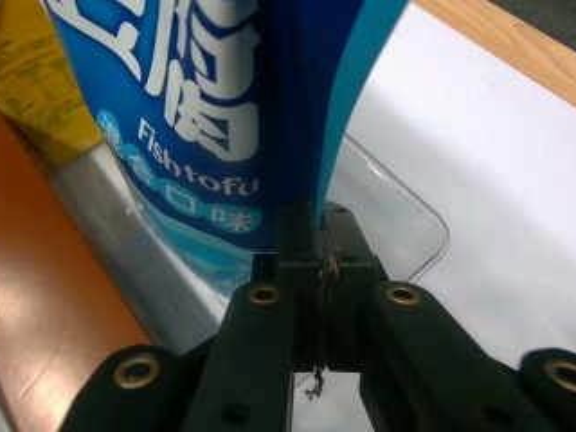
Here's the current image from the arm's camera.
Prompt: Which lies at the greater depth: the spot at [314, 265] or the spot at [76, 297]?
Response: That would be the spot at [76, 297].

Prompt: From the spot at [360, 220], how far is the spot at [503, 17]?
Response: approx 245 millimeters

Prompt: what is distance of the spot at [69, 261] to the camera
Response: Its depth is about 141 millimeters.

Prompt: Is the spot at [467, 272] nearer the camera than the spot at [526, 164], or is it the reverse?
Response: The spot at [467, 272] is closer to the camera.

Prompt: how far away is the spot at [360, 220] from the camera in this shot
Response: The spot at [360, 220] sits about 222 millimeters away.

